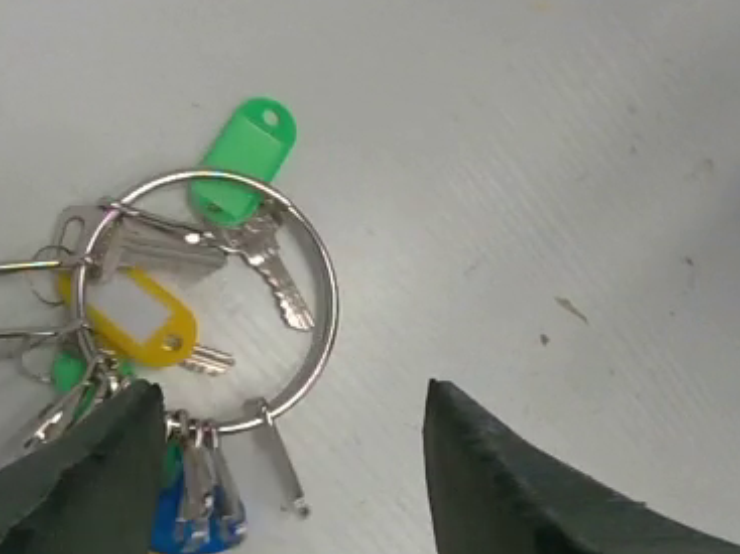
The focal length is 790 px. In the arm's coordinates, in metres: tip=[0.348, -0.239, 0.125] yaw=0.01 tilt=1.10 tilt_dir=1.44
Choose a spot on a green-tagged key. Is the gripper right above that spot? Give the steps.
Green-tagged key: pixel (253, 144)
Where the gripper would land: (216, 425)
Gap right in the image ≈ 0.009 m
Gap up in the image ≈ 0.092 m
Image right, in the arm's axes = (cos(yaw), sin(yaw)) = (cos(0.01), sin(0.01)) = (1.000, 0.010)
Image up, in the arm's axes = (-sin(yaw), cos(yaw)) = (-0.010, 1.000)
Move = gap right × image right + gap up × image up = 0.009 × (1.000, 0.010) + 0.092 × (-0.010, 1.000) = (0.008, 0.092) m
Goal = tip + move = (0.348, -0.239) + (0.008, 0.092) = (0.356, -0.147) m
Distance to move = √(0.008² + 0.092²) = 0.092 m
Lined up (within 0.02 m)? 0.092 ≥ 0.02, so no
